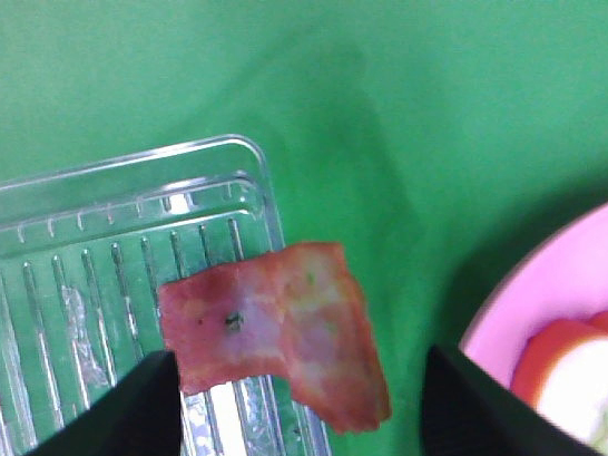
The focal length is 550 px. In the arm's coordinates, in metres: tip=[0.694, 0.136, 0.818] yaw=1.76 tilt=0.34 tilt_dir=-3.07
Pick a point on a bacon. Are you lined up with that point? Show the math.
Bacon: at (248, 335)
Spot straight below the gripper: (295, 371)
Error right in the image ~ -0.014 m
Error up in the image ~ -0.005 m (as if seen from straight overhead; perspective puts the point's pixel above the landing spot)
Image right, in the arm's axes = (cos(yaw), sin(yaw)) = (cos(1.76), sin(1.76)) = (-0.188, 0.982)
Image up, in the arm's axes = (-sin(yaw), cos(yaw)) = (-0.982, -0.188)
Move = error right * image right + error up * image up = -0.014 * (-0.188, 0.982) + (-0.005) * (-0.982, -0.188) = (0.008, -0.013) m
Target = tip + move = (0.694, 0.136) + (0.008, -0.013) = (0.702, 0.123) m
Length of the move = sqrt(0.008**2 + (-0.013)**2) = 0.015 m
Lined up (within 0.02 m)? 0.015 < 0.02, so yes
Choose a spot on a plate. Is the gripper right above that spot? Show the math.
Plate: at (597, 267)
Spot straight below the gripper: (295, 371)
Error right in the image ~ 0.112 m
Error up in the image ~ 0.022 m
Image right, in the arm's axes = (cos(yaw), sin(yaw)) = (cos(1.76), sin(1.76)) = (-0.188, 0.982)
Image up, in the arm's axes = (-sin(yaw), cos(yaw)) = (-0.982, -0.188)
Move = error right * image right + error up * image up = 0.112 * (-0.188, 0.982) + 0.022 * (-0.982, -0.188) = (-0.043, 0.106) m
Target = tip + move = (0.694, 0.136) + (-0.043, 0.106) = (0.651, 0.242) m
Length of the move = sqrt((-0.043)**2 + 0.106**2) = 0.114 m
Lined up (within 0.02 m)? 0.114 >= 0.02, so no
